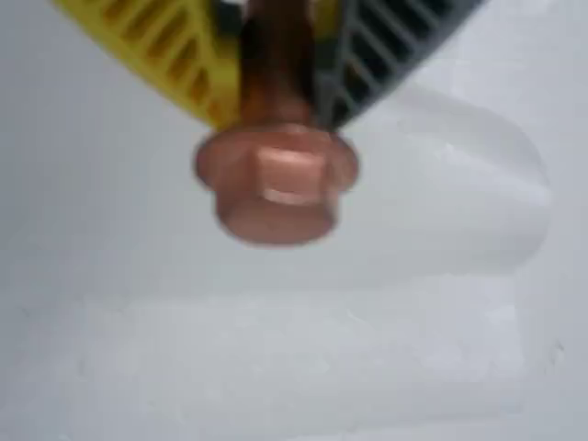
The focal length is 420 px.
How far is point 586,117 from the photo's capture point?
0.258 m

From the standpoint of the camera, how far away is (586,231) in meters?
0.238

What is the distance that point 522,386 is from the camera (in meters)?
0.220

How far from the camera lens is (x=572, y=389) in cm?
21.5

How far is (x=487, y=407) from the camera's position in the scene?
0.723 ft

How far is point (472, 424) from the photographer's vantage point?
0.219 metres

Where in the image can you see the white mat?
(138, 368)

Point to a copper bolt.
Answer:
(276, 189)

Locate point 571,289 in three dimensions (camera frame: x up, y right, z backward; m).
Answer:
(-0.041, 0.158, -0.230)

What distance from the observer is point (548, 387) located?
0.218 m

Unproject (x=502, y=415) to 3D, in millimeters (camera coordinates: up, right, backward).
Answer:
(-104, 113, -218)

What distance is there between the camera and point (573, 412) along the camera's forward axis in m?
0.211
